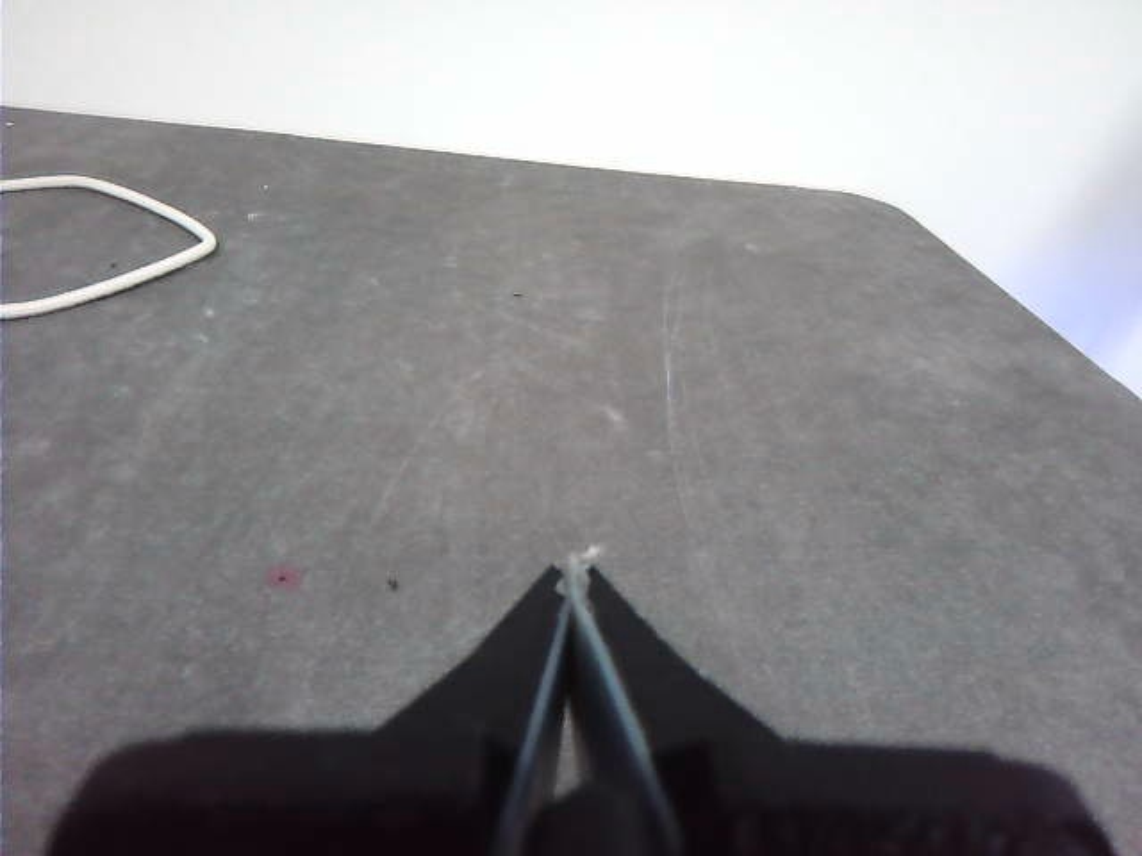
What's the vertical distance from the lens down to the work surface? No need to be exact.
roughly 21 cm

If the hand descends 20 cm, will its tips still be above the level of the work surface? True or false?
false

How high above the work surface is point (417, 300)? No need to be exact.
roughly 0 cm

